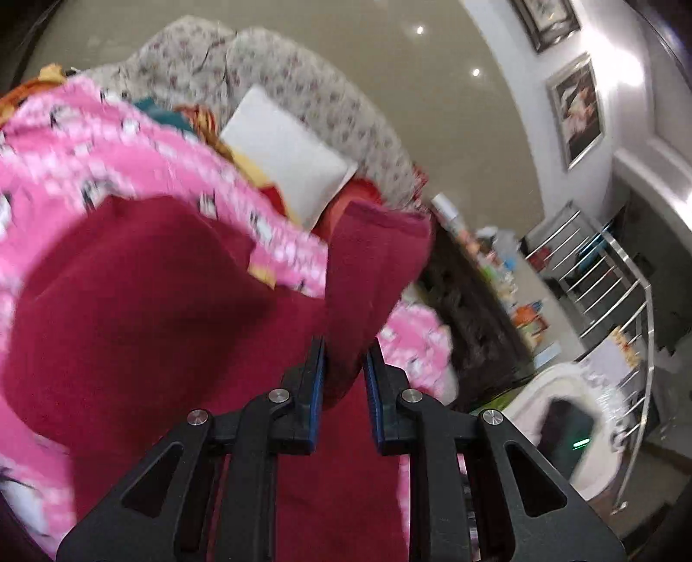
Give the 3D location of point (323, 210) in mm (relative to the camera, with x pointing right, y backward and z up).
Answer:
(-58, -787, 218)

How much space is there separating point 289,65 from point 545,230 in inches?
95.47

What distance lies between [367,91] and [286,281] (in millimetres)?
938

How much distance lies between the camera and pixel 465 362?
1028 mm

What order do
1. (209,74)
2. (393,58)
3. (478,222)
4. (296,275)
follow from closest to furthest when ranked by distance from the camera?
(296,275), (209,74), (393,58), (478,222)

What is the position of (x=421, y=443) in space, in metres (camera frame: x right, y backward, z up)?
(0.020, -0.057, -0.041)

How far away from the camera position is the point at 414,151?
1150 mm

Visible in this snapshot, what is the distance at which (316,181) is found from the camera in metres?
0.696

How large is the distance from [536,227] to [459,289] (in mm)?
1501

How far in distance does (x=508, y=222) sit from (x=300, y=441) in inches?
85.35

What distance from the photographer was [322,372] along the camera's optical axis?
93mm

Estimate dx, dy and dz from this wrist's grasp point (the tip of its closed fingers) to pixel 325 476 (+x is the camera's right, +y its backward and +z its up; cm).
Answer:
(-1.7, -8.5, -16.0)

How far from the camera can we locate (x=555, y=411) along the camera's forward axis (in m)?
0.162

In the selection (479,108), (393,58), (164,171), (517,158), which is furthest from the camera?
(517,158)

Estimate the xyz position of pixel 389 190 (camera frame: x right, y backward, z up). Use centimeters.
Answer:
(17.8, -95.0, 34.3)

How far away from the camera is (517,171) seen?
54.17 inches

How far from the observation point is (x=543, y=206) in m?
1.689

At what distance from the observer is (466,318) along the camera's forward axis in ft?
3.597

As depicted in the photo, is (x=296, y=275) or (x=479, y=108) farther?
(x=479, y=108)

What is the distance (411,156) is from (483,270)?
0.648 metres

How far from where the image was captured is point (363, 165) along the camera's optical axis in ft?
2.758

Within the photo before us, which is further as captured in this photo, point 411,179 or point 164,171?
point 411,179

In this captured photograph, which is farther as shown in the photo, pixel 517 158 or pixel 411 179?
pixel 517 158

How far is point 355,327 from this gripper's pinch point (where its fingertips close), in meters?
0.039

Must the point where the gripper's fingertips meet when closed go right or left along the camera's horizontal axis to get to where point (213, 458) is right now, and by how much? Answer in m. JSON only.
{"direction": "left", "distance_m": 0.036}

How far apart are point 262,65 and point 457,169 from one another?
1.151m

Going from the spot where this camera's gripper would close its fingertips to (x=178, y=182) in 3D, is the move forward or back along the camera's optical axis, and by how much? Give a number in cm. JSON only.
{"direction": "forward", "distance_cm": 10.5}
